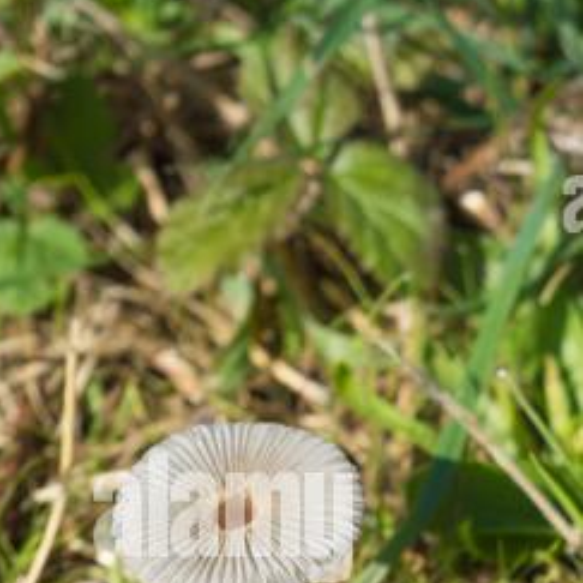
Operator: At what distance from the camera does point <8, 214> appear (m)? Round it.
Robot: Around 0.32m.
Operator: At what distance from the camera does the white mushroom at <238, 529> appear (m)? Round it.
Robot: Around 0.23m.
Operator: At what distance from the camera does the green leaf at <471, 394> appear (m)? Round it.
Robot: Around 0.27m.
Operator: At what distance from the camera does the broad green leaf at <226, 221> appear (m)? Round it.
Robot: Around 0.29m.
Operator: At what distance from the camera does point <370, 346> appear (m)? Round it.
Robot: Around 0.29m.
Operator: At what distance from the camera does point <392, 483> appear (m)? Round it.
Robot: Around 0.28m.
